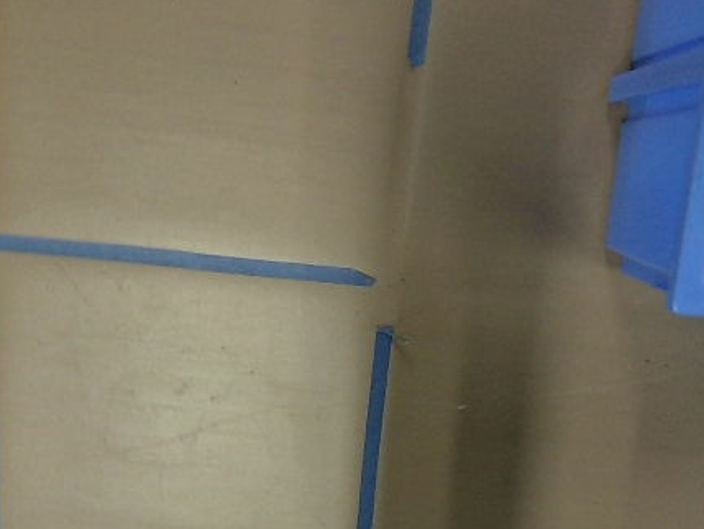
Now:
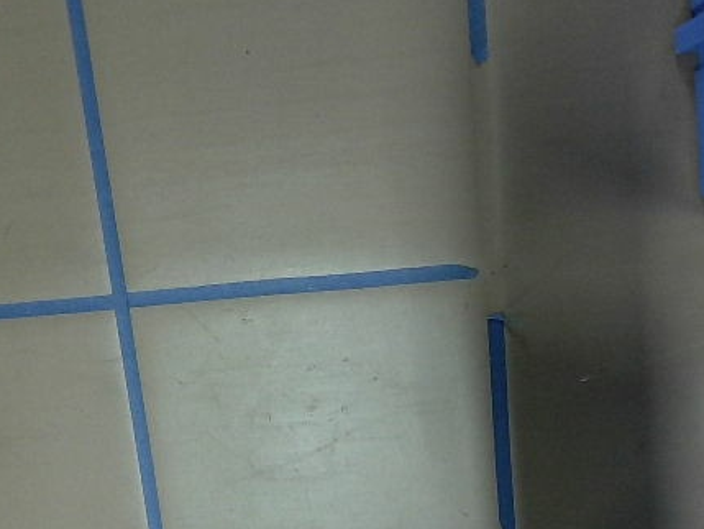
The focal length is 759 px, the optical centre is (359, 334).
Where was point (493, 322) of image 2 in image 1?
[381, 335]
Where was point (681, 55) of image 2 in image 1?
[613, 104]
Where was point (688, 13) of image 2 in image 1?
[628, 64]
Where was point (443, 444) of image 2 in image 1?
[311, 450]
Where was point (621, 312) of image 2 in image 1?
[509, 347]
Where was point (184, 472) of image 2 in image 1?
[29, 438]
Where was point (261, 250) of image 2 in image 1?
[152, 217]
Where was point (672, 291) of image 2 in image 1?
[561, 335]
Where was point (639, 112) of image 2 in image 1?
[562, 151]
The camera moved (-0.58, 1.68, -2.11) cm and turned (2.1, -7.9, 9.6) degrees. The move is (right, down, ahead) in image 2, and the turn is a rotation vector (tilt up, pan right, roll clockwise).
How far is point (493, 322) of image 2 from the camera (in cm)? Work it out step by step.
In image 1: (381, 335)
Lens distortion: small
Without the rotation = (381, 335) rotated by (-2.1, 7.9, -9.6) degrees = (489, 350)
Parallax in y = 350 - 322 = 28 px
Pixels from centre = 350 - 334 = 16 px
Depth = (focal length * move down - pixels from centre * move ahead) / parallax = (759 * 1.68 - 16 * (-2.11)) / 28 = (1275.12 - (-33.76)) / 28 = 1308.88 / 28 = 46.7 cm
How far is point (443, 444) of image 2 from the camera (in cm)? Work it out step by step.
In image 1: (311, 450)
Lens distortion: small
Without the rotation = (311, 450) rotated by (-2.1, 7.9, -9.6) degrees = (438, 477)
Parallax in y = 477 - 444 = 33 px
Pixels from centre = 477 - 334 = 143 px
Depth = (focal length * move down - pixels from centre * move ahead) / parallax = (759 * 1.68 - 143 * (-2.11)) / 33 = (1275.12 - (-301.73)) / 33 = 1576.85 / 33 = 47.8 cm
